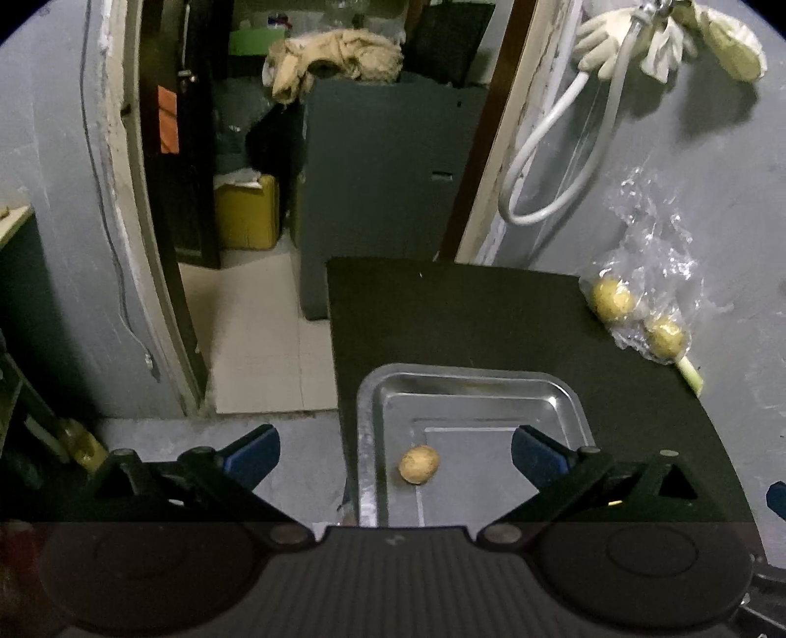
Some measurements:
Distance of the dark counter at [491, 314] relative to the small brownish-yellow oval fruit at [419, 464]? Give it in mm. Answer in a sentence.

Taking depth into account, the small brownish-yellow oval fruit at [419, 464] and the dark counter at [491, 314] are 215 mm apart.

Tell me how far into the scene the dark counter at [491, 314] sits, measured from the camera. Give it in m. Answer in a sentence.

The depth of the dark counter at [491, 314] is 0.396 m.

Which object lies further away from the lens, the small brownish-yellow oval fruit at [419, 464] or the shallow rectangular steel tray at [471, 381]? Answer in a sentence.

Out of the small brownish-yellow oval fruit at [419, 464] and the shallow rectangular steel tray at [471, 381], the one further from the camera is the shallow rectangular steel tray.

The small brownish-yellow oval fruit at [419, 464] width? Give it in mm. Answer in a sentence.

The small brownish-yellow oval fruit at [419, 464] is roughly 30 mm across.

